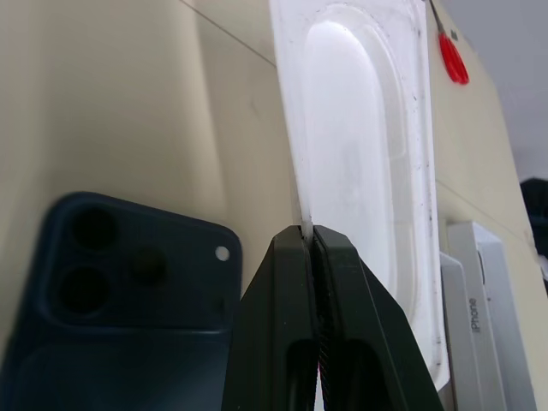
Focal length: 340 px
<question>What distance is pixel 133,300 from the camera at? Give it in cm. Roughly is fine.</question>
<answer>12 cm</answer>
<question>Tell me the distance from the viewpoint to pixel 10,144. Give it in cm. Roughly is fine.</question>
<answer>11 cm</answer>
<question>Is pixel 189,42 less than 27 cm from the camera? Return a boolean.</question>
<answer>true</answer>
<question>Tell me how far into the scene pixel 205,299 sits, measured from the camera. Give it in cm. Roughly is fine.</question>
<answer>13 cm</answer>
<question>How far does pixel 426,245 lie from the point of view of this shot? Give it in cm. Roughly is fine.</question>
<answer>16 cm</answer>
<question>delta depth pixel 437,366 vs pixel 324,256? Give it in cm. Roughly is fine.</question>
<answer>8 cm</answer>
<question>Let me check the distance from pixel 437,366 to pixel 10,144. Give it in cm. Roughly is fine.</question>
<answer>19 cm</answer>
